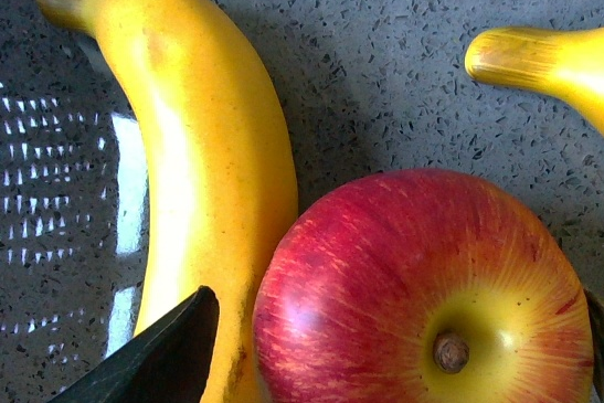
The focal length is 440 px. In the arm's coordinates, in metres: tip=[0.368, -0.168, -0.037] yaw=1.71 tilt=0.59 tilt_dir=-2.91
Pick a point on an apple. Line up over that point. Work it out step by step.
Apple: pixel (364, 272)
Going straight down, the gripper lands at: (391, 302)
Gap right in the image ≈ -0.006 m
Gap up in the image ≈ 0.009 m
Image right, in the arm's axes = (cos(yaw), sin(yaw)) = (cos(1.71), sin(1.71)) = (-0.139, 0.990)
Image up, in the arm's axes = (-sin(yaw), cos(yaw)) = (-0.990, -0.139)
Move = gap right · image right + gap up · image up = -0.006 · (-0.139, 0.990) + 0.009 · (-0.990, -0.139) = (-0.008, -0.007) m
Target = tip + move = (0.368, -0.168) + (-0.008, -0.007) = (0.360, -0.175) m
Distance to move = √((-0.008)² + (-0.007)²) = 0.011 m
Lined up before moving (within 0.02 m)? 0.011 < 0.02, so yes
